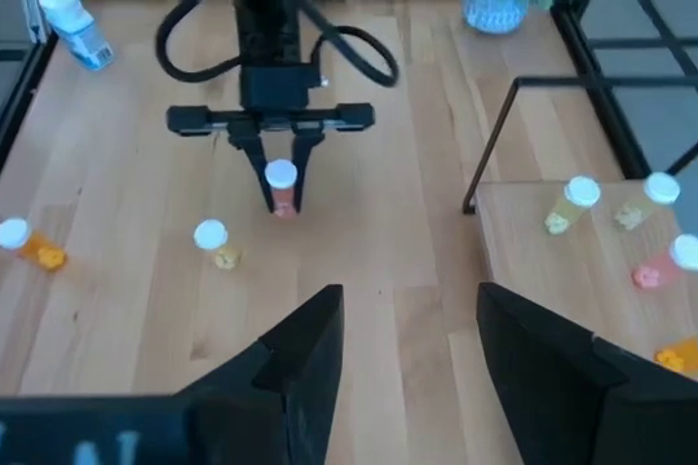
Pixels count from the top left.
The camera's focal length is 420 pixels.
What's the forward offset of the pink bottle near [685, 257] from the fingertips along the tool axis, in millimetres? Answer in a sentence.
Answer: Depth-wise, along the approach, the pink bottle near [685, 257] lies in front of the fingers by 199 mm.
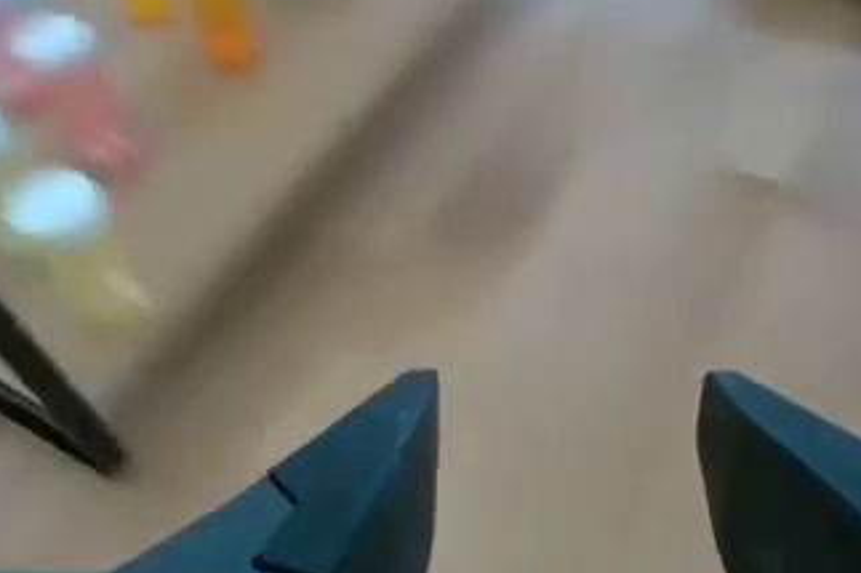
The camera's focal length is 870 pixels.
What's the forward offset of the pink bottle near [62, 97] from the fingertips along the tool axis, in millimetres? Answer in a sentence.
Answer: Depth-wise, along the approach, the pink bottle near [62, 97] lies in front of the fingers by 236 mm.
